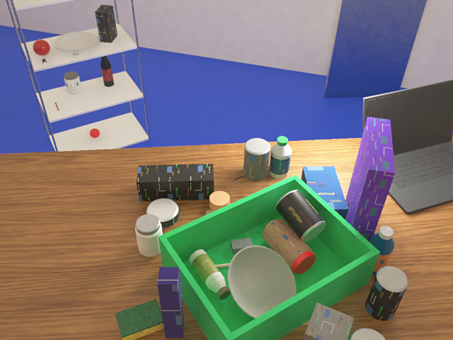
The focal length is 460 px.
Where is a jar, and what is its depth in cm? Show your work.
Pixel: (148, 234)
Edges: (146, 215), (153, 256)
Apparent span = sqrt((153 - 146)**2 + (256 - 215)**2) = 42 px
Physical span ~ 10.7 cm
Depth = focal length * physical span / apparent span = 460 * 10.7 / 42 = 117.2 cm
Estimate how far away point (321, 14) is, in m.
3.25
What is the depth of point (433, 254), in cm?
117.8
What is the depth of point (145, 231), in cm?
109.6
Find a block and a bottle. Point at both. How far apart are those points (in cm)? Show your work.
Block: at (240, 244), depth ~ 116.4 cm
Bottle: at (209, 273), depth ~ 107.1 cm
Offset across the image ~ 9.0 cm
Depth offset = 116.4 - 107.1 = 9.3 cm
Distance = sqrt(offset across the image**2 + depth offset**2) = sqrt(9.0**2 + 9.3**2) = 12.9 cm
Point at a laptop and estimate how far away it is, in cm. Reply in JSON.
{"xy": [418, 143], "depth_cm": 146.5}
